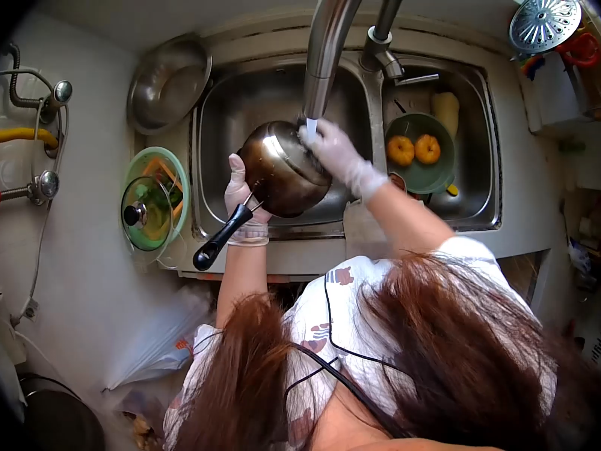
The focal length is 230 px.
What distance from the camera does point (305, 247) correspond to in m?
0.486

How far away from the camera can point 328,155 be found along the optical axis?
0.346 meters

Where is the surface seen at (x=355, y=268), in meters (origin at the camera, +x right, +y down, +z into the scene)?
(0.079, 0.063, 0.325)

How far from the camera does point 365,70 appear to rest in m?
0.425

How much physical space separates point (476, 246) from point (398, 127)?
0.850 m

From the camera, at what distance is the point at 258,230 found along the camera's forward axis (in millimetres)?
359

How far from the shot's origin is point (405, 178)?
0.571 meters

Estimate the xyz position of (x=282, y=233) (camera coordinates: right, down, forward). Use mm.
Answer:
(-51, 23, 657)

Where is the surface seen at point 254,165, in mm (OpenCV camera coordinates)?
(-69, -89, 333)

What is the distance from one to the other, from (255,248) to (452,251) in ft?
0.930

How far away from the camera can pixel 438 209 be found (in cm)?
57.4

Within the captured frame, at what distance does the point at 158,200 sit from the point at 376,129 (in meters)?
0.524

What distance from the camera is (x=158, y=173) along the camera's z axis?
0.449 m

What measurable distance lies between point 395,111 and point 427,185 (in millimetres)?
230

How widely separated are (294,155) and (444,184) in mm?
419

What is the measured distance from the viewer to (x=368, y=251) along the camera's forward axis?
452 mm

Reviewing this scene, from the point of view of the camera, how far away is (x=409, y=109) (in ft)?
1.825
